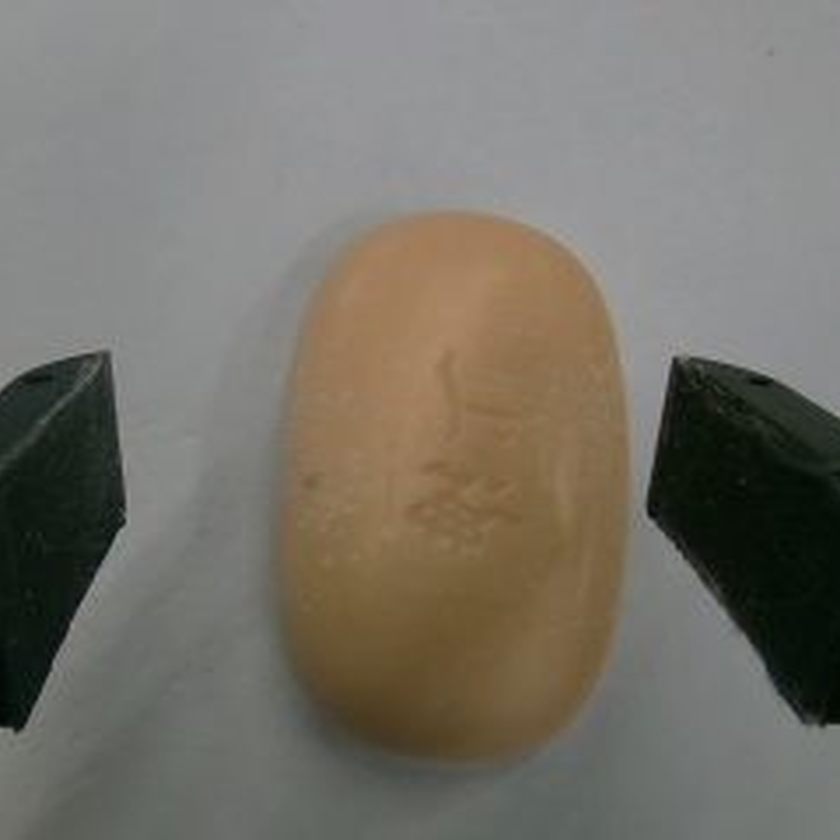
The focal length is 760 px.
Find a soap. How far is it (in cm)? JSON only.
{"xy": [456, 414], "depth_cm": 12.2}
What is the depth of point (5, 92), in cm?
15.7
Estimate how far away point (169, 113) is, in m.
0.16
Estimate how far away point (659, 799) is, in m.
0.13
